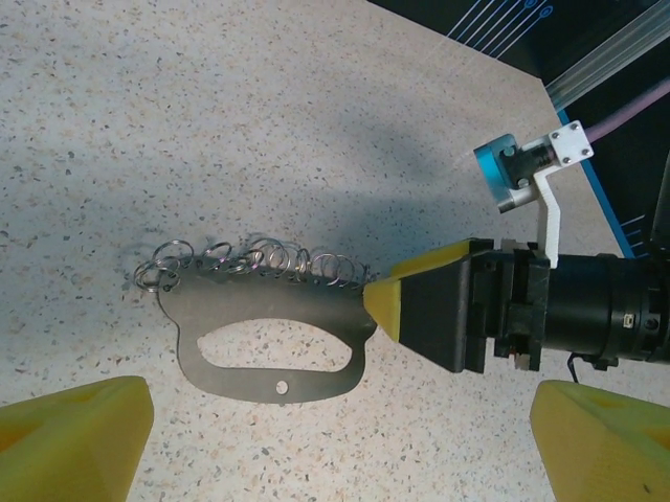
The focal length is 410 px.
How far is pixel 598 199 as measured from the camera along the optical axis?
63.8 cm

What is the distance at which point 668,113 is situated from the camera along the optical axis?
0.594 m

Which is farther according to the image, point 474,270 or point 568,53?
point 568,53

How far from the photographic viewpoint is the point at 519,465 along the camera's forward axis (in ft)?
1.035

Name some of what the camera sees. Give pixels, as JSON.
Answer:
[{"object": "keyring", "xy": [262, 309]}]

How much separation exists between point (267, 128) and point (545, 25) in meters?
0.494

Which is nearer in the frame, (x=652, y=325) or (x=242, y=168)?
(x=652, y=325)

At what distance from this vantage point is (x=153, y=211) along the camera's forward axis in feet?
0.800

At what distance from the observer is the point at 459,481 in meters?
0.280

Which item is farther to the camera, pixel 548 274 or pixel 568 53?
pixel 568 53

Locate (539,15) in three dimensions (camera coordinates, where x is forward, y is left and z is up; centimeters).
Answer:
(55.8, -28.4, 32.6)

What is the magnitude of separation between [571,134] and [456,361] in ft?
0.428

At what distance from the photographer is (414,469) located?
26.6 cm

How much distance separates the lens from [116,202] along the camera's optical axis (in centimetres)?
23.4

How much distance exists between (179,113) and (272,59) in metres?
0.115

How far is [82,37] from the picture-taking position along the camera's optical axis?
0.264m

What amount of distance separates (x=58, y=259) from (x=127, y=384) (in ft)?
0.520

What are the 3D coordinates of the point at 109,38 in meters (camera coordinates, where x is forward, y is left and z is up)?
(0.275, 0.154, 0.145)
